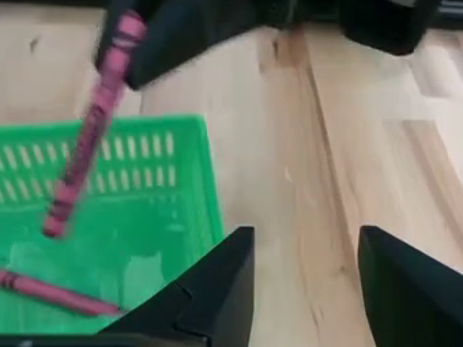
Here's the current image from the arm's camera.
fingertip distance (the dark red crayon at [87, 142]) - 8.7 cm
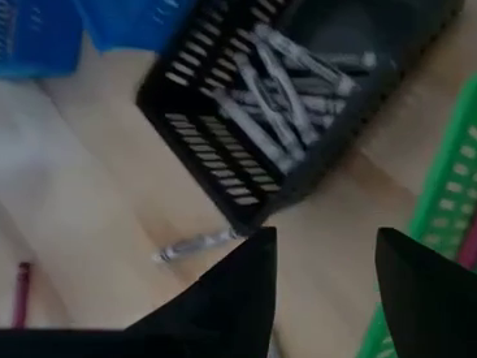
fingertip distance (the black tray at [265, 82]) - 15.1 cm
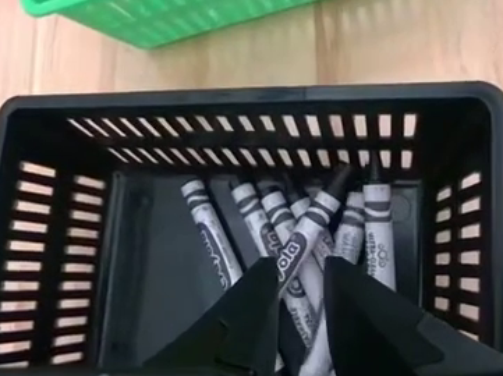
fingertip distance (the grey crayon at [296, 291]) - 4.3 cm
